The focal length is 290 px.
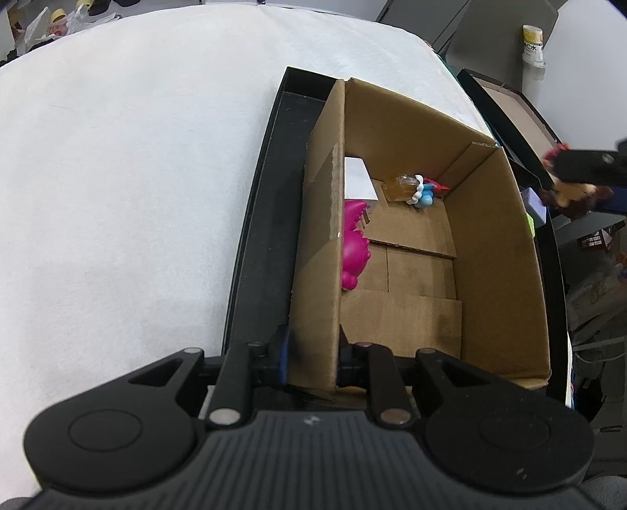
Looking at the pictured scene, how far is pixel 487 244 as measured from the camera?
0.643 feet

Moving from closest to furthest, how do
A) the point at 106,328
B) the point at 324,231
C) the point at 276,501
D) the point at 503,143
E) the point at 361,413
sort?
1. the point at 276,501
2. the point at 361,413
3. the point at 324,231
4. the point at 106,328
5. the point at 503,143

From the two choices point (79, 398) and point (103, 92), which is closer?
point (79, 398)

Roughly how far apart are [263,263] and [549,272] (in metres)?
0.369

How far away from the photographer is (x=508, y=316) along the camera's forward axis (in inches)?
6.54

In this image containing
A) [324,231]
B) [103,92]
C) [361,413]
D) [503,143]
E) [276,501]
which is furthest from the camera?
[503,143]

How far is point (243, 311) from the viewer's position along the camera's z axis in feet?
0.614

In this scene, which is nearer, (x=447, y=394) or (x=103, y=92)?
(x=447, y=394)

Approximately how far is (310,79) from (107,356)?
0.991 feet

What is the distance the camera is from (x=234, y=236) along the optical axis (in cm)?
20.3

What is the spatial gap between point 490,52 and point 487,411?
818 mm

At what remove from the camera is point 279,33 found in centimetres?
30.2

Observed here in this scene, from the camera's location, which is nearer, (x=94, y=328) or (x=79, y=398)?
(x=79, y=398)

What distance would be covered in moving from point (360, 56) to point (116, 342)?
0.429 meters

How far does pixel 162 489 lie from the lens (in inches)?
1.37

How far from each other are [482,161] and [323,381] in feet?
0.688

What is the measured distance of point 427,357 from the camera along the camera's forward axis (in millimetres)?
87

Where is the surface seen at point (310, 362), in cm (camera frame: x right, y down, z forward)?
(0.0, 4.2, 11.7)

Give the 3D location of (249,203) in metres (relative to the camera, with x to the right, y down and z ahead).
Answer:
(-0.040, -0.038, 0.186)

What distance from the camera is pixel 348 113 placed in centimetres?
18.1

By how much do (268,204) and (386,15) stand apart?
1.514m

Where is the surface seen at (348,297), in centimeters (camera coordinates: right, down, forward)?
(2.5, 2.4, 19.2)

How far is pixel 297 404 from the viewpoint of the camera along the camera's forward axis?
0.163 meters
